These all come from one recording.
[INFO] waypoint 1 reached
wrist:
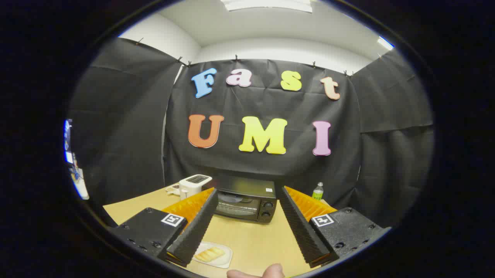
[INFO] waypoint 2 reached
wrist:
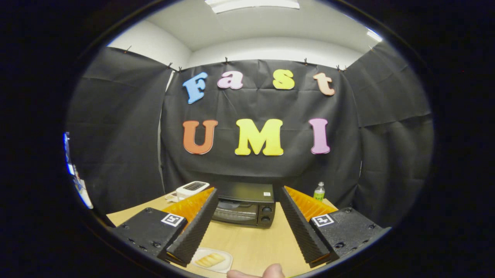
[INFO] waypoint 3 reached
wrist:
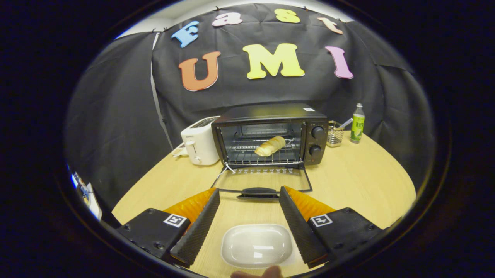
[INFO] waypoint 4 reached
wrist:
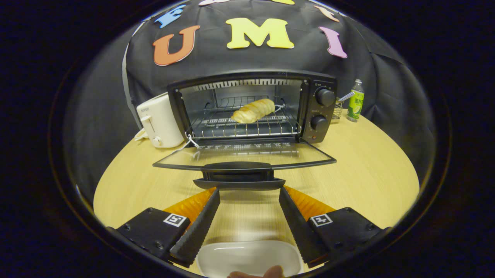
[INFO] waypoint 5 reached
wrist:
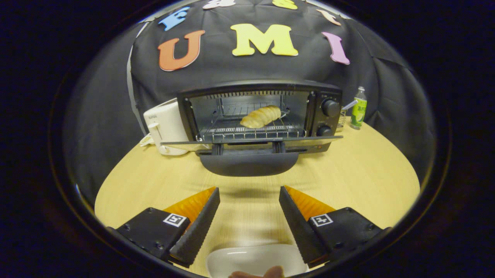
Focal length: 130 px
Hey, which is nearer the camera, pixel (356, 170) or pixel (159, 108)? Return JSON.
{"value": "pixel (356, 170)"}
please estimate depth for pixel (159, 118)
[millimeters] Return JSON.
{"value_mm": 250}
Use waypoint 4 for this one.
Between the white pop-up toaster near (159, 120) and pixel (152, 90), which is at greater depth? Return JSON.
{"value": "pixel (152, 90)"}
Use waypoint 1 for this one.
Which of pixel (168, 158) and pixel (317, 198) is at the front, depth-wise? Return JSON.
{"value": "pixel (317, 198)"}
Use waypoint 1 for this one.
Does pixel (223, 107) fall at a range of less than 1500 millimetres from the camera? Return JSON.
{"value": true}
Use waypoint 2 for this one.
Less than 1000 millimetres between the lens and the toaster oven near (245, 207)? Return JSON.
{"value": true}
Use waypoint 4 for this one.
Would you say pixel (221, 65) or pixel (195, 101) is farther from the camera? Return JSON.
{"value": "pixel (221, 65)"}
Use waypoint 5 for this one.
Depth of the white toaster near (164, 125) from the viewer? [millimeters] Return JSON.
{"value_mm": 262}
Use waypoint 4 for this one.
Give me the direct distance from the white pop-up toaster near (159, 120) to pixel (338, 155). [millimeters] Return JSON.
{"value_mm": 452}
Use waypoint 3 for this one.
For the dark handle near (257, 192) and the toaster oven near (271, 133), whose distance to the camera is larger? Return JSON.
{"value": "toaster oven"}
